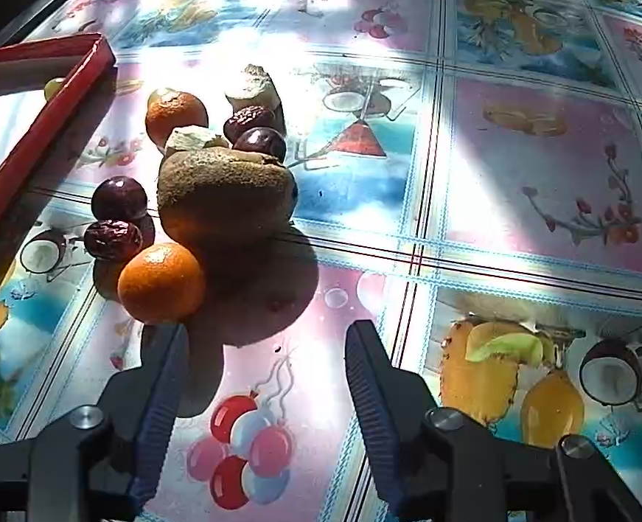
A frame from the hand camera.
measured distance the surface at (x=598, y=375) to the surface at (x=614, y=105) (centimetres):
18.9
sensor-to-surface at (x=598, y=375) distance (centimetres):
16.3
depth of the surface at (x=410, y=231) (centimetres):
21.0
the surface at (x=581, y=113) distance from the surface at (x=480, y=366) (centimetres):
18.2
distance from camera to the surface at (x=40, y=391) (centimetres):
17.6
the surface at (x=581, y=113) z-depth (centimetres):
24.4
